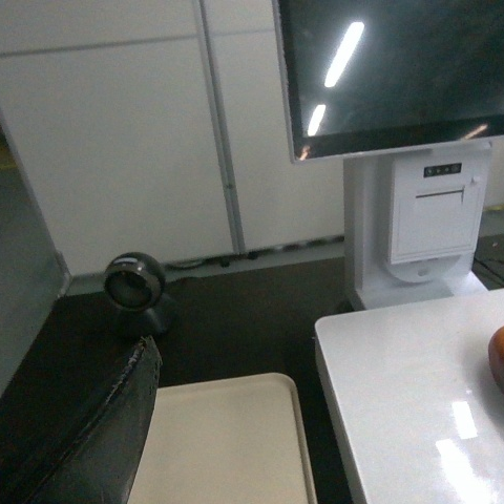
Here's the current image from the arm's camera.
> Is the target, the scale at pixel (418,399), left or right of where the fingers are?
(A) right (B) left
A
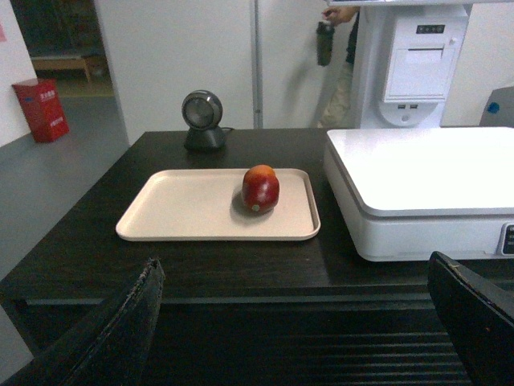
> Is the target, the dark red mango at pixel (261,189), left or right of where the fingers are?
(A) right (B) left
B
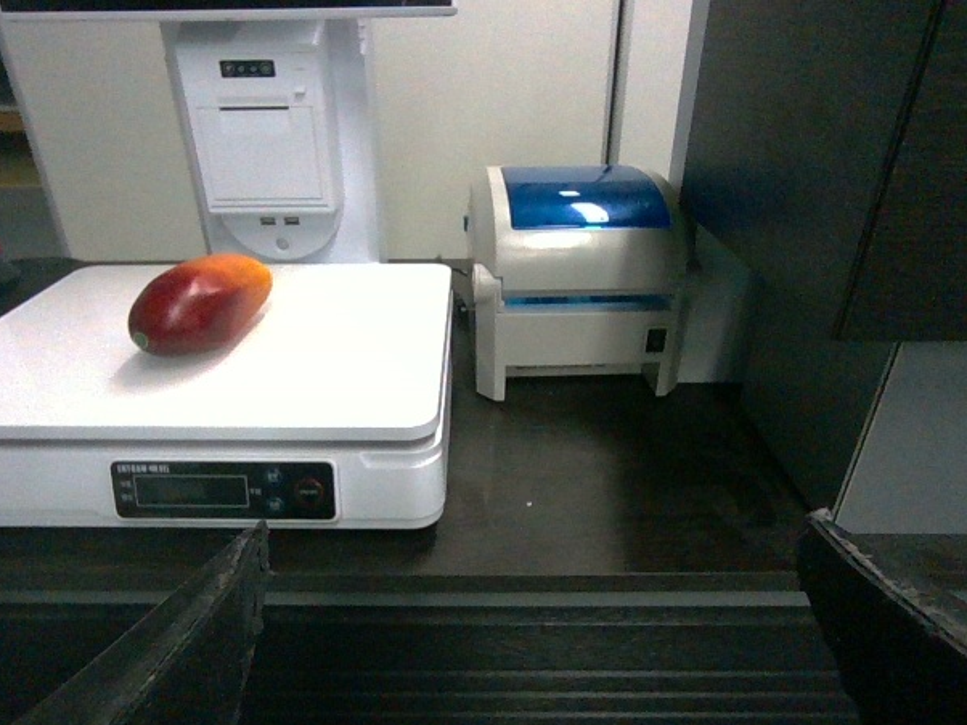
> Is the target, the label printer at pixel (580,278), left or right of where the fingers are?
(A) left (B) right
B
